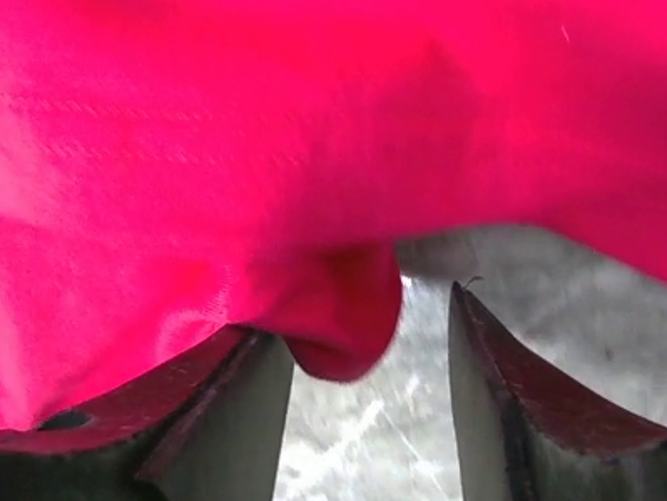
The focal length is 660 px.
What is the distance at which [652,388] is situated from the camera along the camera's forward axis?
0.447ft

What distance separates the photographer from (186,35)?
0.12m

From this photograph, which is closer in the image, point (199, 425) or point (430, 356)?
point (199, 425)

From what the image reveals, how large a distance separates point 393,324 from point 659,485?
0.366 ft

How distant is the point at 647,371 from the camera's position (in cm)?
13.6

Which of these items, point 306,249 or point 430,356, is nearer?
point 306,249

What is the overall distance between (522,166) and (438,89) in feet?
0.07

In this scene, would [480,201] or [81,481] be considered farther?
[480,201]

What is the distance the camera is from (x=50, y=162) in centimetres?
13.0

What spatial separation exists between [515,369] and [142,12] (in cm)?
9.3

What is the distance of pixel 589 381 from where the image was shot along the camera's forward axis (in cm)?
14.3

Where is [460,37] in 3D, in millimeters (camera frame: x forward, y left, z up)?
(113, -23, 38)

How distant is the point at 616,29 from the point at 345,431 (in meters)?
0.13

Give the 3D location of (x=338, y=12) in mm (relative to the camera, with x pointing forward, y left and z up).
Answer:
(118, -1, 43)

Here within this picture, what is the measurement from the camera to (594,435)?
6.8 cm

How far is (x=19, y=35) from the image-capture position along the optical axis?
0.12 m

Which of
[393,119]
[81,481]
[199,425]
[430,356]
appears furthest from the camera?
[430,356]

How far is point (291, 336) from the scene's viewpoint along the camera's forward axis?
0.14m

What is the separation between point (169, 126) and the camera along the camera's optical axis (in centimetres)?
12.3

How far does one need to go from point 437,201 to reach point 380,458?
0.290ft

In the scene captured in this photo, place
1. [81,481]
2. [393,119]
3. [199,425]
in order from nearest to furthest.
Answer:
[81,481] < [199,425] < [393,119]

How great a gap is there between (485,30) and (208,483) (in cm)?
8.4

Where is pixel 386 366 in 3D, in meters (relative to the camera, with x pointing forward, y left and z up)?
(0.170, -0.014, -0.030)
